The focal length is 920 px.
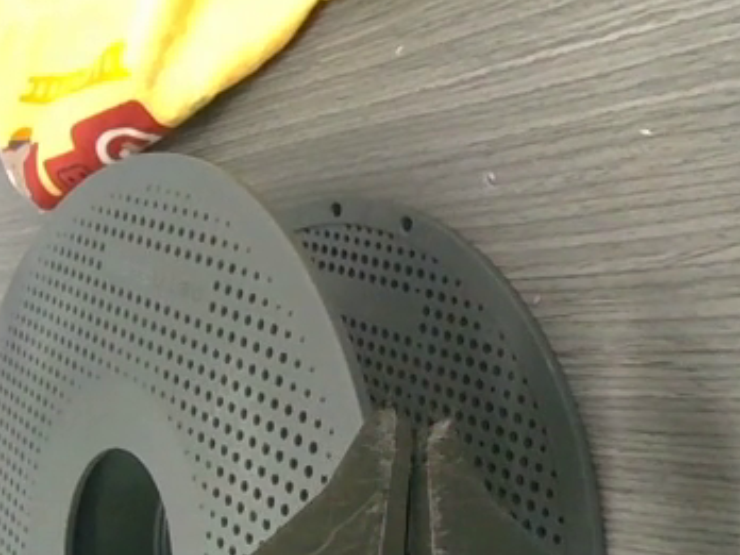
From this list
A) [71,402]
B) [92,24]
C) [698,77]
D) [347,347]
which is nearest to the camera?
[347,347]

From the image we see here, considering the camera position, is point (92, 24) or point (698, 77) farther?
point (92, 24)

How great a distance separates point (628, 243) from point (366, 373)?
0.085m

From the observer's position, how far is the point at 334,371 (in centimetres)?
16.8

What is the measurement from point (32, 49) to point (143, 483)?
0.229 meters

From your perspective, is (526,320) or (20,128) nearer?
(526,320)

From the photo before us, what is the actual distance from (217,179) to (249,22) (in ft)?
0.358

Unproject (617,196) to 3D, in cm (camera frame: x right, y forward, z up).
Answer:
(5.6, 20.5, 1.8)

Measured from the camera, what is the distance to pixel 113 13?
33.4 cm

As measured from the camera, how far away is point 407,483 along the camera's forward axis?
11.2 cm

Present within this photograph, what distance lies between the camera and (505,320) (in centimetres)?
22.1

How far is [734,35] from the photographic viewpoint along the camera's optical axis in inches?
7.41

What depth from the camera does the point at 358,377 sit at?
16.6 centimetres

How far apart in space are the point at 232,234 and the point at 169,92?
0.131 meters

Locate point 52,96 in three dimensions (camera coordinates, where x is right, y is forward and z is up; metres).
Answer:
(-0.119, 0.360, 0.068)

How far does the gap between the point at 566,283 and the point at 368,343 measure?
0.212ft

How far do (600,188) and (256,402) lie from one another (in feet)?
0.299

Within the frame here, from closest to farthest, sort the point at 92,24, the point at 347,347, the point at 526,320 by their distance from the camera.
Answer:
the point at 347,347, the point at 526,320, the point at 92,24

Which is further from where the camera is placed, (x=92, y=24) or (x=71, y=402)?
(x=92, y=24)

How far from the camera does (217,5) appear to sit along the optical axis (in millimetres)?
298

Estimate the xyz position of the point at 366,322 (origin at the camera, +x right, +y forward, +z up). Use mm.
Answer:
(0, 256, -13)

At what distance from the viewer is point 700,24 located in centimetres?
19.4

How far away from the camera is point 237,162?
0.321m
